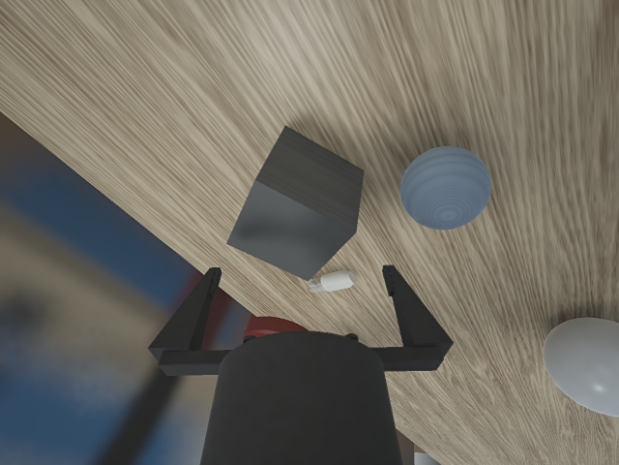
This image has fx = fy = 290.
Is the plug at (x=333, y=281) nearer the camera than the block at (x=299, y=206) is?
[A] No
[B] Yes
[A] No
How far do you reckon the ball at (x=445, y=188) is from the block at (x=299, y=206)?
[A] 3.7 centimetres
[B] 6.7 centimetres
[B] 6.7 centimetres
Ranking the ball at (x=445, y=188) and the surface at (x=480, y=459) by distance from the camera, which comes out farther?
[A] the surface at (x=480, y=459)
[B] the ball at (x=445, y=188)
[A] the surface at (x=480, y=459)
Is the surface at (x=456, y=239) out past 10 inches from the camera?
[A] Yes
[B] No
[B] No
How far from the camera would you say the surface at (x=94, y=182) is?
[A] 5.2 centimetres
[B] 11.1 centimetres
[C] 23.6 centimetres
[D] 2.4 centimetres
[C] 23.6 centimetres
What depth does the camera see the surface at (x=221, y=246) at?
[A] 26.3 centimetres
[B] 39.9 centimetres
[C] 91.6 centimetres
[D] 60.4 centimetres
[A] 26.3 centimetres
